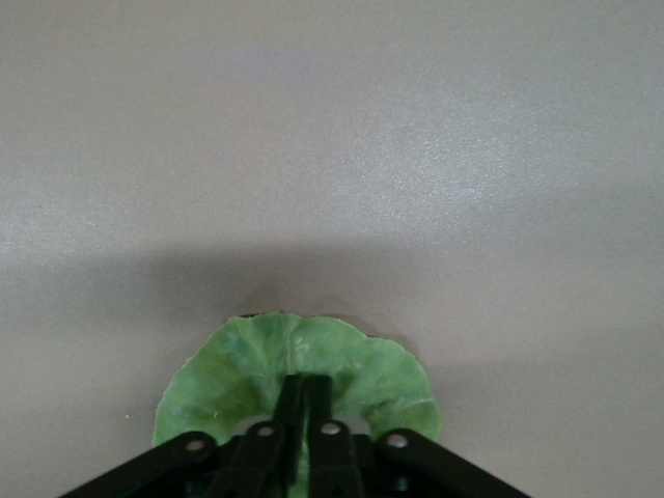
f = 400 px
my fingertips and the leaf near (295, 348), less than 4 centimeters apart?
yep
